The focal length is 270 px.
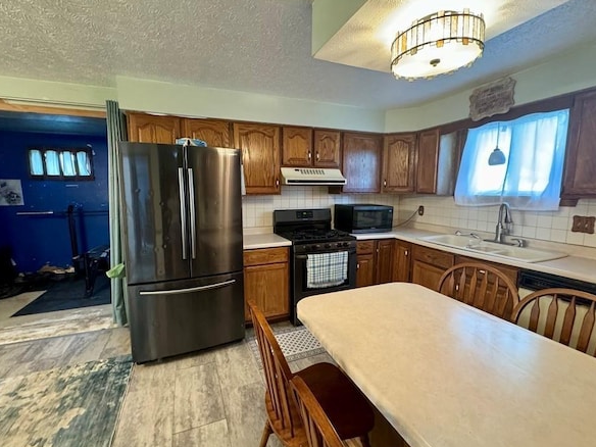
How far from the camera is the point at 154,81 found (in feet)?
7.84

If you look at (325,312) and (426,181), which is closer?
(325,312)

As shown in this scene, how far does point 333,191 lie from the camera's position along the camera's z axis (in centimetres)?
333

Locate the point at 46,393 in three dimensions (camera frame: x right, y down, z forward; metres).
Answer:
(-1.76, 1.19, 1.79)

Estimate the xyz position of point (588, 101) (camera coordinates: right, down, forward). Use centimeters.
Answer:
(199, -84, 192)

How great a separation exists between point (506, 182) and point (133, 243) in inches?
129

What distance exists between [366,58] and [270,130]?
4.97ft

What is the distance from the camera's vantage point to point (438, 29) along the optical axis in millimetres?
1058

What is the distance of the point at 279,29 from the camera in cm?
165

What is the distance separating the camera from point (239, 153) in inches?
89.4

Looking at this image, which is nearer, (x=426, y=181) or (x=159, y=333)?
(x=159, y=333)

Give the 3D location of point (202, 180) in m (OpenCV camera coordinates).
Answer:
(-0.77, -0.35, 2.13)

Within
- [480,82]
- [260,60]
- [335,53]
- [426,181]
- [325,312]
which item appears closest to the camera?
[325,312]

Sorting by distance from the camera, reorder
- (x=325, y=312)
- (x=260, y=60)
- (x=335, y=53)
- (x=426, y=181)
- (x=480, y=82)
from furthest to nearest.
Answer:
(x=426, y=181) → (x=480, y=82) → (x=260, y=60) → (x=335, y=53) → (x=325, y=312)

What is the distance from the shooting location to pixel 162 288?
6.89ft

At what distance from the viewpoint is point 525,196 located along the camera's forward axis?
2411 mm

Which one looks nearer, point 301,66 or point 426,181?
point 301,66

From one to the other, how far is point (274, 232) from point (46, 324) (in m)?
2.62

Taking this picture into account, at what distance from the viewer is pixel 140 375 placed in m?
2.00

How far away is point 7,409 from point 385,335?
2.41 meters

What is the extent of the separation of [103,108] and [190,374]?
2.61 metres

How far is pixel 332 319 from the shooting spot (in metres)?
1.16

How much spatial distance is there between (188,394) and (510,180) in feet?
10.6
